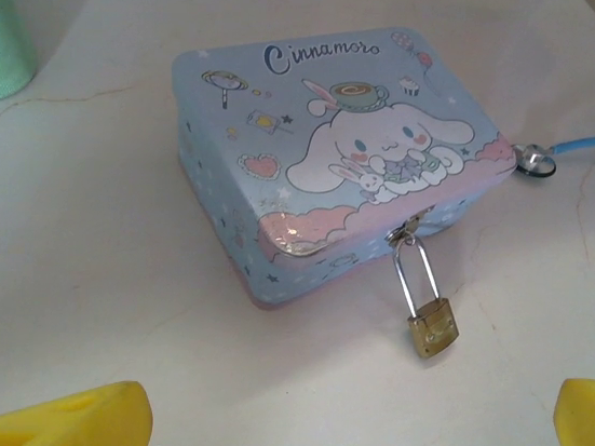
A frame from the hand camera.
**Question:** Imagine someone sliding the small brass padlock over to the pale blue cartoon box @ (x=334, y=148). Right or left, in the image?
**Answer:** Left.

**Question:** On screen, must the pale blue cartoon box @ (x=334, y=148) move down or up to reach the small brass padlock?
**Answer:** Down.

